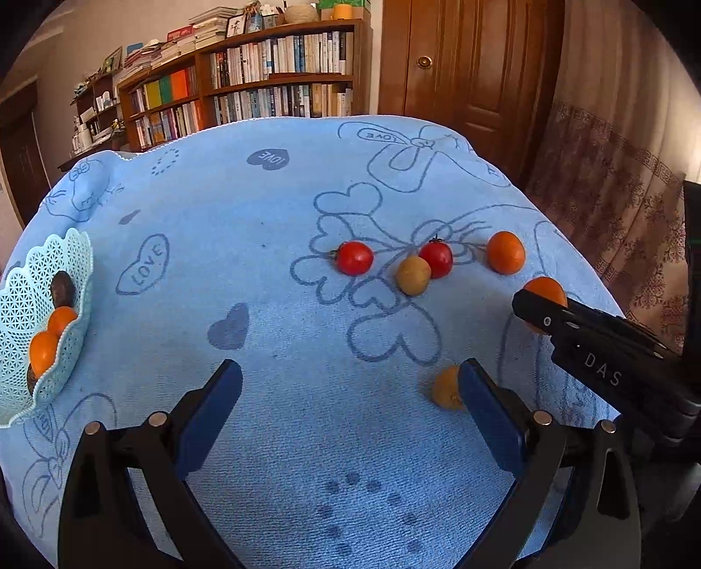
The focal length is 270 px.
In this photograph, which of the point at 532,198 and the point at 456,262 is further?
the point at 532,198

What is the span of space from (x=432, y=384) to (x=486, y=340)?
54mm

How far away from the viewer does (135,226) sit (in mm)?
240

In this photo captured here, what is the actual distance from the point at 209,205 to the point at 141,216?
0.101m

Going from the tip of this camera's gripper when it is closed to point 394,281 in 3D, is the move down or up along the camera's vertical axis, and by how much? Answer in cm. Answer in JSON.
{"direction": "up", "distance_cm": 3.9}

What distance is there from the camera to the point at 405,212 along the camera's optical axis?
26.5 cm

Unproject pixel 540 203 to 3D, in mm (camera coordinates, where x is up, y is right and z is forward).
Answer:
(349, 808, 882)

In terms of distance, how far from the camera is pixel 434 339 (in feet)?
0.557

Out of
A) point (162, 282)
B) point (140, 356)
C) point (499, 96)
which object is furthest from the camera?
point (499, 96)

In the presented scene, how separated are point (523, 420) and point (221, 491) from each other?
14.2 cm

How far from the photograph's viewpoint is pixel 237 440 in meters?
0.122

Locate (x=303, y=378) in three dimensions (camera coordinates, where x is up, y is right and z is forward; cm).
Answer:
(-5.4, -2.6, 15.0)

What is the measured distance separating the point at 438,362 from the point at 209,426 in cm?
13.4

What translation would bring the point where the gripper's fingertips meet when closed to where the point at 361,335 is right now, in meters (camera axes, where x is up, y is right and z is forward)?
(0.004, 0.009, 0.041)

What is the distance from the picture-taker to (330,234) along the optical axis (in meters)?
0.236

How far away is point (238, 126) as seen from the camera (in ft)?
1.330

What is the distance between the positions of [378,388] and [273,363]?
0.212ft

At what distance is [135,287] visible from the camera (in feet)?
0.608

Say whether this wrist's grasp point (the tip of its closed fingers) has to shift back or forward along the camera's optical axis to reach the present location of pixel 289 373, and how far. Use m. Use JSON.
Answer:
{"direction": "forward", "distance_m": 0.021}

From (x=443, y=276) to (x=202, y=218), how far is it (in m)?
0.242

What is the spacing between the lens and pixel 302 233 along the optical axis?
236mm

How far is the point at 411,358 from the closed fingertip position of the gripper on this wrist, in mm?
51

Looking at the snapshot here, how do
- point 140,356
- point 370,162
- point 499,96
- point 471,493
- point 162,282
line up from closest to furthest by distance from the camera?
point 471,493 < point 140,356 < point 162,282 < point 370,162 < point 499,96

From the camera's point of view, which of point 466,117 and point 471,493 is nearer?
point 471,493

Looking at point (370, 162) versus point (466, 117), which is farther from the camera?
point (466, 117)

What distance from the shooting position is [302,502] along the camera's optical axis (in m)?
0.101

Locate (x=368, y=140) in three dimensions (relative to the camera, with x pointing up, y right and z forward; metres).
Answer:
(0.243, 0.035, 0.402)
